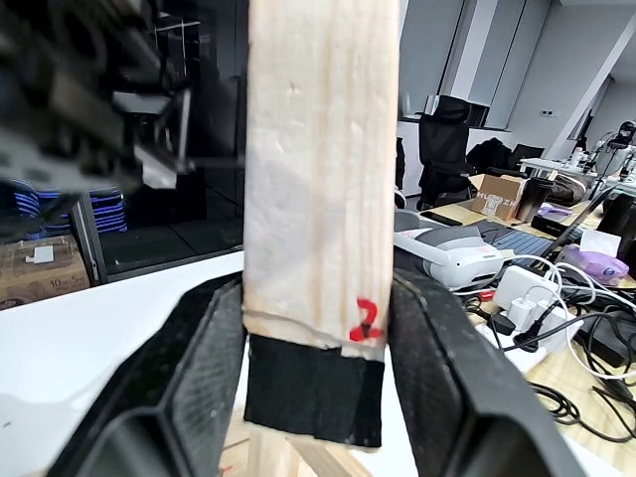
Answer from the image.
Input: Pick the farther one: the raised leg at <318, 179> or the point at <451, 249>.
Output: point at <451, 249>
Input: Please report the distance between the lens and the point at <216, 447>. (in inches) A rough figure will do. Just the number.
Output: 3
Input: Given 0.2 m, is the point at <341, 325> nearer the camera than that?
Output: Yes.
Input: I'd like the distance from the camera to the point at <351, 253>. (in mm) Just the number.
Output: 81
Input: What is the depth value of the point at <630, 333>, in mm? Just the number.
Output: 546
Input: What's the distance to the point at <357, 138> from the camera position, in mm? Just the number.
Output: 80
